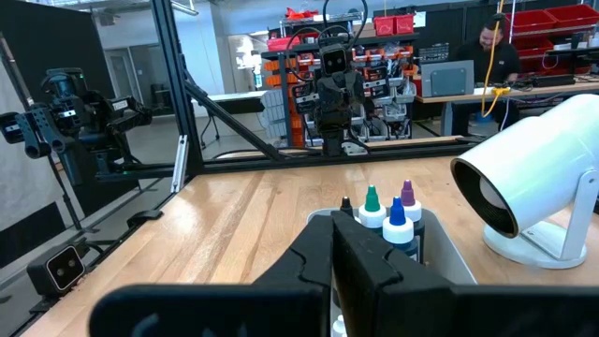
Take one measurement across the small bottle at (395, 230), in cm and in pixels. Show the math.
Physical span ≈ 2.8 cm
Opposite edges: (383, 233), (413, 227)
Apparent span = √((413 − 383)² + (233 − 227)²) = 31 px
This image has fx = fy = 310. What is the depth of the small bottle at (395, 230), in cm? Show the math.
Depth = focal length × physical span ÷ apparent span = 310 × 2.8 ÷ 31 = 28.0 cm
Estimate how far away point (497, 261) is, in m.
0.358
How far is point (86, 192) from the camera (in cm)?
249.5
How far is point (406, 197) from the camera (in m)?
0.316
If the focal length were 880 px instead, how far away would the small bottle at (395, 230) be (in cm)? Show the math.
Depth = focal length × physical span ÷ apparent span = 880 × 2.8 ÷ 31 = 79.5 cm
